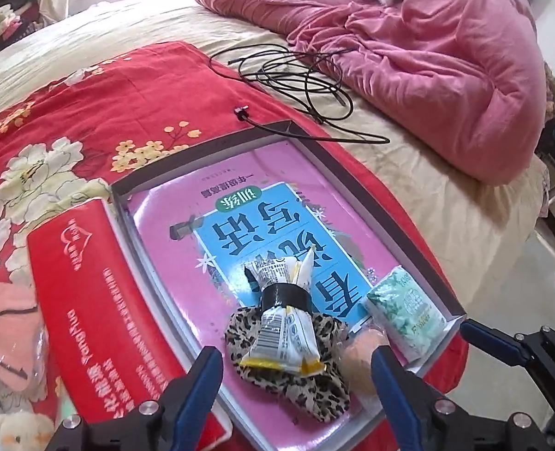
Query: In terms of distance to the camera, which is greater: the green tissue pack located at 406,312 or the point at 338,274?
Result: point at 338,274
Query: So how much further back is the pink duvet located at 432,56 than the leopard-print cloth located at 302,384, then? Report lengths in millimetres.
Result: 216
Query: Is the point at 175,80 nearer to the point the photo was taken from than the point at 273,147? (Y/N)
Result: N
Query: What's the depth of the shallow grey box tray located at 357,194 in this frame? Report lengths in millimetres.
Result: 303
